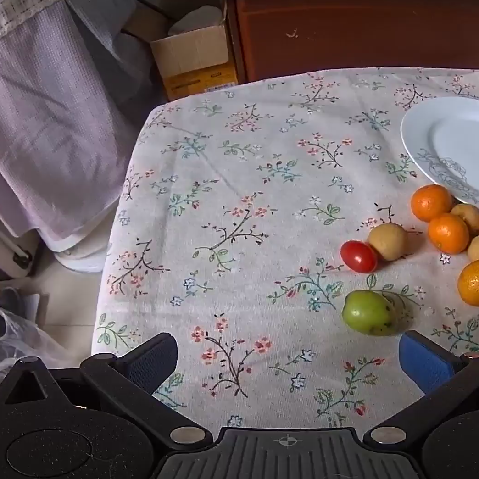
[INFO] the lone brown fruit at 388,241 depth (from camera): 24 cm
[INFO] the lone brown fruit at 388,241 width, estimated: 3 cm
